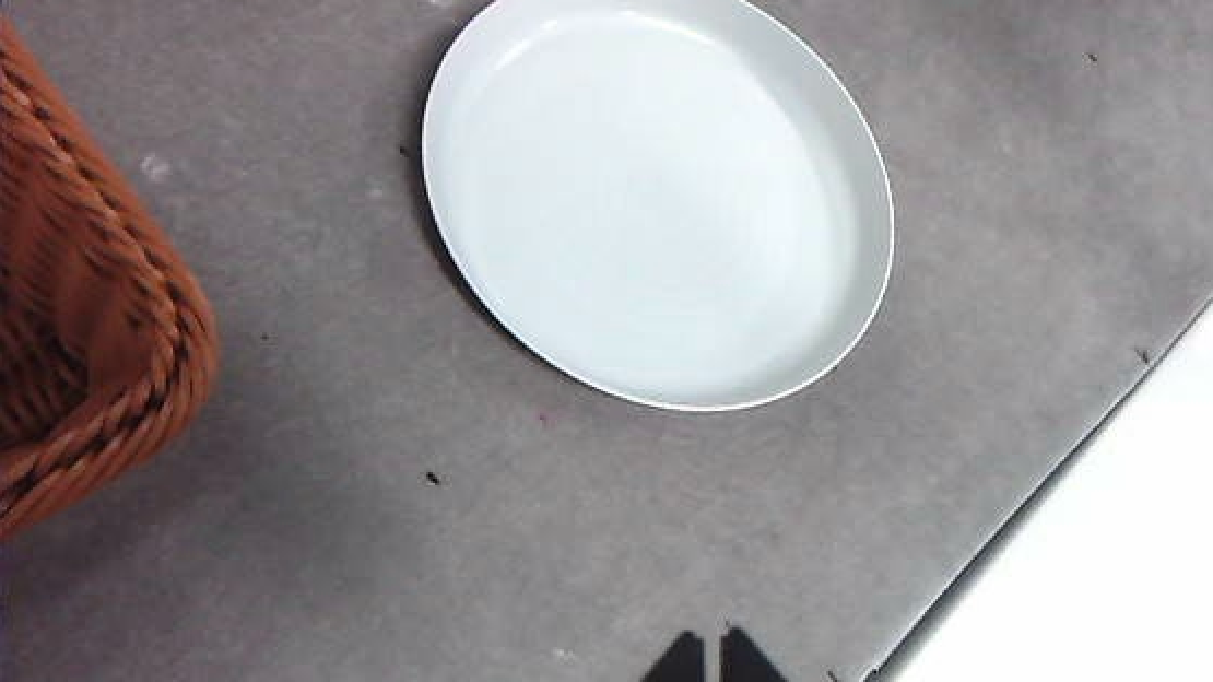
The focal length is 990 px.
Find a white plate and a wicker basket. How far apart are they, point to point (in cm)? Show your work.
White plate: at (656, 178), depth ≈ 39.4 cm
Wicker basket: at (108, 333), depth ≈ 27.3 cm
Gap in the image plane ≈ 16.0 cm
Depth gap = 39.4 − 27.3 = 12.1 cm
Distance = √(gap in the image plane² + depth gap²) = √(16.0² + 12.1²) = 20.1 cm
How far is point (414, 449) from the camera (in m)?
0.333
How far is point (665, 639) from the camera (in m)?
0.344
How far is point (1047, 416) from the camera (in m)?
0.430
